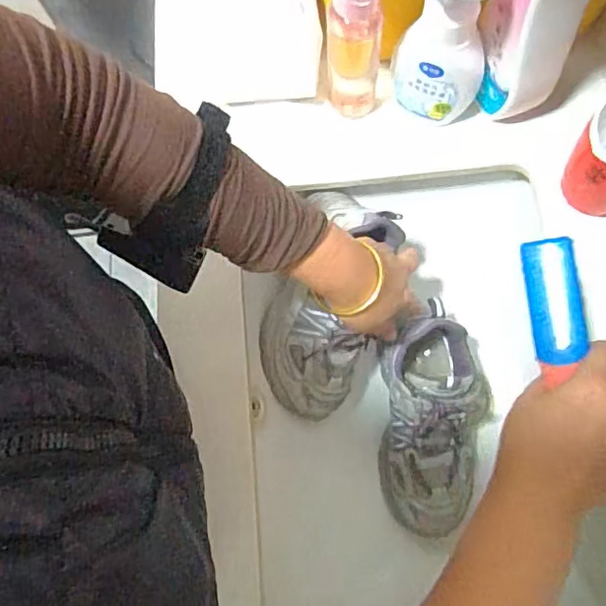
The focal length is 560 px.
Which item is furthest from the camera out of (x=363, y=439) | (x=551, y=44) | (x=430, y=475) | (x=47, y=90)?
(x=363, y=439)

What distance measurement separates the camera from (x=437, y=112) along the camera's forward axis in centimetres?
53.6

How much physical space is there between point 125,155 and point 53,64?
0.186ft

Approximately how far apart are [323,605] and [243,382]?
20.1 centimetres

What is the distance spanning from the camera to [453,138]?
0.566 meters

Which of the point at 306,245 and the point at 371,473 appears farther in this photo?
the point at 371,473

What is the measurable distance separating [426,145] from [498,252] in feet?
0.491

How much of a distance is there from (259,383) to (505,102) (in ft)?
1.161

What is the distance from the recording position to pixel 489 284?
25.17 inches

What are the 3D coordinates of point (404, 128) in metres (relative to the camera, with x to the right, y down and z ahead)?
(0.105, -0.179, 0.569)

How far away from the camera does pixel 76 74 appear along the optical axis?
27.6 centimetres

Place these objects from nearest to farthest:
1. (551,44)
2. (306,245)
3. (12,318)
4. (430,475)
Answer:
(12,318), (306,245), (551,44), (430,475)

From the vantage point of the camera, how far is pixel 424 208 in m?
0.608

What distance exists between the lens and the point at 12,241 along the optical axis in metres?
0.204

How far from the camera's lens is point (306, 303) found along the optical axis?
0.532 m

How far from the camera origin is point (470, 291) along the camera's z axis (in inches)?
25.48

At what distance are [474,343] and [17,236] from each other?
0.548m

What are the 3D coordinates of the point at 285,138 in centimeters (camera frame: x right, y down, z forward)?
(-1.8, -17.4, 59.3)

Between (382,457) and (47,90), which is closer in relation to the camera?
(47,90)

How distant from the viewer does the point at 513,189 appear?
58.0 centimetres

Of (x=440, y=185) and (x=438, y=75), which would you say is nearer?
(x=438, y=75)

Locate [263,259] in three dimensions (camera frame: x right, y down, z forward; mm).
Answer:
(-26, -29, 381)

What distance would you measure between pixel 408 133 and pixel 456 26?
5.33 inches
